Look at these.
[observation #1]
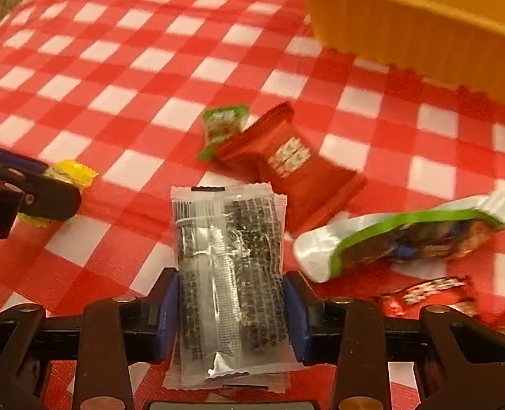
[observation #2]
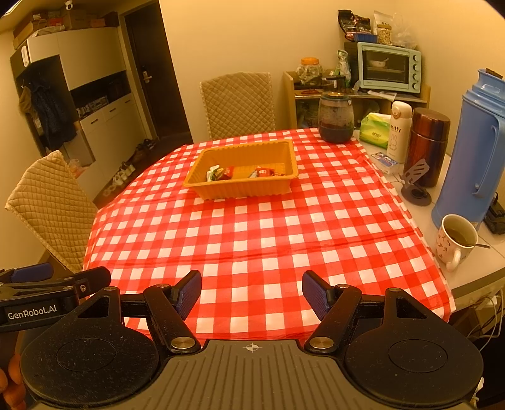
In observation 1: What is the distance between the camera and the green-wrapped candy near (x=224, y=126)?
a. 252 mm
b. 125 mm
a
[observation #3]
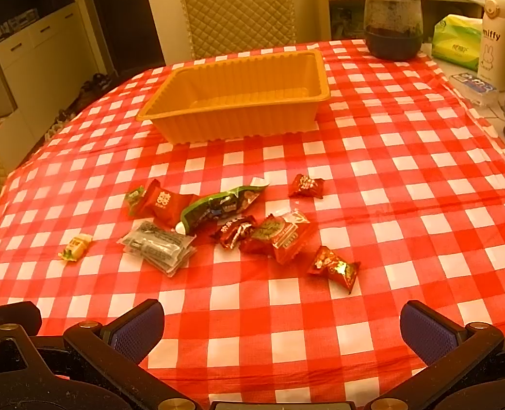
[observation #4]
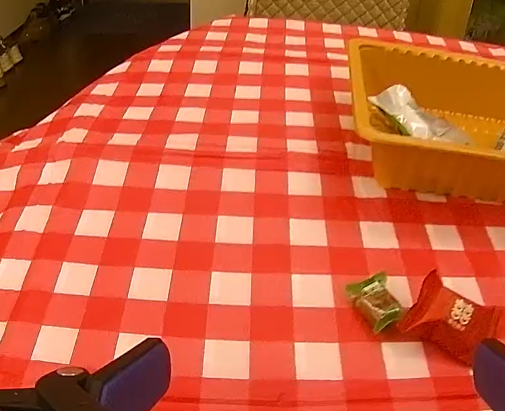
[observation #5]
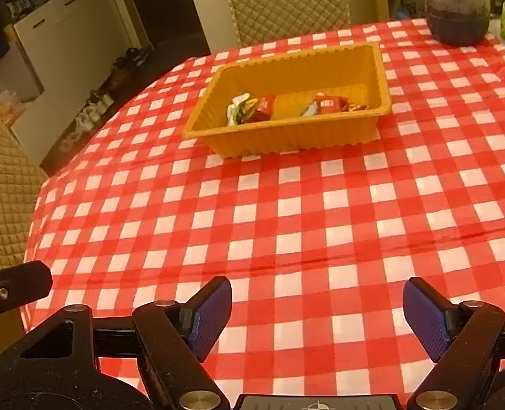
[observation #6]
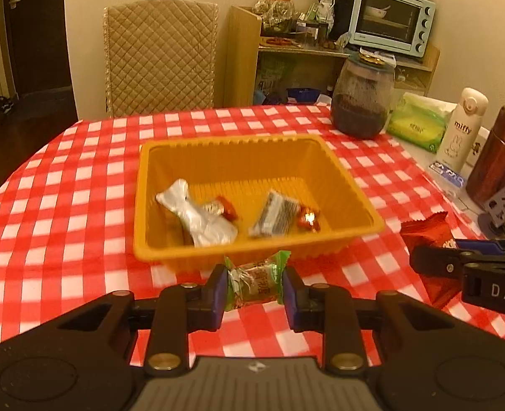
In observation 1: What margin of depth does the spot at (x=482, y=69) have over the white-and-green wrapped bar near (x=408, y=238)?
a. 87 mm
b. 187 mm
a
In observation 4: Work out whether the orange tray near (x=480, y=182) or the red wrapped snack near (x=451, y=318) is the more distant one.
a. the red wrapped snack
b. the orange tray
b
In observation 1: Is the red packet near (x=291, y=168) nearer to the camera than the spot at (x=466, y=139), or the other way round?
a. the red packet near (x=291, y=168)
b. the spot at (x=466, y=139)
a
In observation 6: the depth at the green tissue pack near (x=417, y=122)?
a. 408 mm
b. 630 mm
b
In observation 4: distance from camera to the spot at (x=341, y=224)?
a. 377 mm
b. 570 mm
a
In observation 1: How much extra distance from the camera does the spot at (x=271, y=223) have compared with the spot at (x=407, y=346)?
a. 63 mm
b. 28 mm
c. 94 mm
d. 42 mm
a
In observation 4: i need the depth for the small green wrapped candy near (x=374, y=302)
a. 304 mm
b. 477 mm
a
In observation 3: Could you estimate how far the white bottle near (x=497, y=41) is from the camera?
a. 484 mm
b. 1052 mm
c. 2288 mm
a
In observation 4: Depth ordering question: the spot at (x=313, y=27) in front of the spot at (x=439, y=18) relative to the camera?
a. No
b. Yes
b
